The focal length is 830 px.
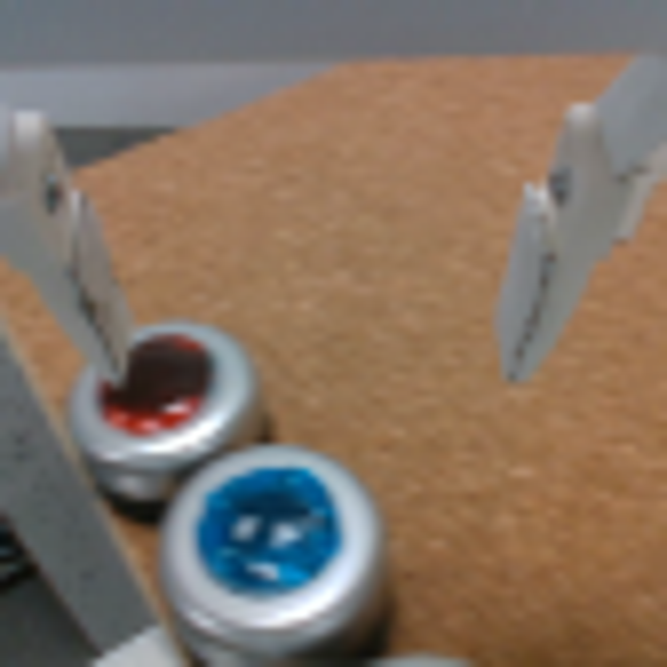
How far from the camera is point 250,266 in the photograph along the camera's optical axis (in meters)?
0.399

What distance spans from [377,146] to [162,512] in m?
0.248

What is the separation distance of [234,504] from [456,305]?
15.4 cm

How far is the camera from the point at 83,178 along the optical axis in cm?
46.9

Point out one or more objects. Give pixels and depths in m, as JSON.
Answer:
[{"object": "matching blue-centred button", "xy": [273, 528], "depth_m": 0.244}, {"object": "red led light", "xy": [162, 400], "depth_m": 0.288}]

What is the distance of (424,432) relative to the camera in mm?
318

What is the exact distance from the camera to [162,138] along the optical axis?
49.0 cm

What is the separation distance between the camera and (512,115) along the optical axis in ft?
1.525

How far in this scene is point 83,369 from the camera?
1.007 ft

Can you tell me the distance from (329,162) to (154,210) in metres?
0.097

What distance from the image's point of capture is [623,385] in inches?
12.74

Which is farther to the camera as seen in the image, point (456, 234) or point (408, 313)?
point (456, 234)

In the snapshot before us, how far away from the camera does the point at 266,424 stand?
1.012 feet

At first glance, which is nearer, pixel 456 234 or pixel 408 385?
pixel 408 385

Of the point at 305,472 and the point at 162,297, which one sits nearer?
the point at 305,472

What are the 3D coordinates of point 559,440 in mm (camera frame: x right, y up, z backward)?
(80, -39, -309)

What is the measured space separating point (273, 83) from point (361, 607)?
0.369 metres

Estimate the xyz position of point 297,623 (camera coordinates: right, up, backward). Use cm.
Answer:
(-1.2, -8.0, -23.3)
